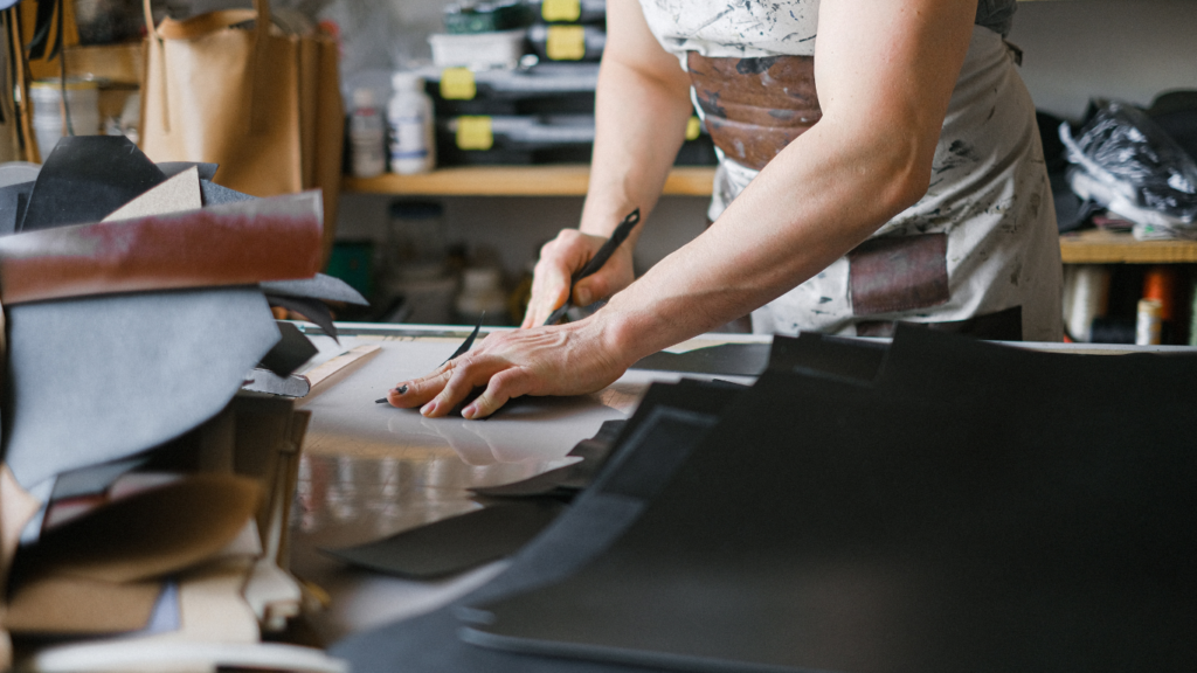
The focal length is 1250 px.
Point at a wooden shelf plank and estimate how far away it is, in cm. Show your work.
Pixel: (513, 182)
Edges: (341, 186), (711, 179)
Apparent span = √((711 − 341)² + (186 − 179)²) = 370 px
Physical span ≈ 73.3 cm
Depth = focal length × physical span / apparent span = 1250 × 73.3 / 370 = 247.6 cm
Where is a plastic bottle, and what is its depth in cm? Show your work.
Pixel: (410, 126)
Edges: (406, 73), (413, 173)
Apparent span = √((413 − 406)² + (173 − 73)²) = 100 px
Physical span ≈ 19.9 cm
Depth = focal length × physical span / apparent span = 1250 × 19.9 / 100 = 248.8 cm
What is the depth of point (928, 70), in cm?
114.2
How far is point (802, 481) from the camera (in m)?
0.795
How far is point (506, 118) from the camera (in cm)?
253.4
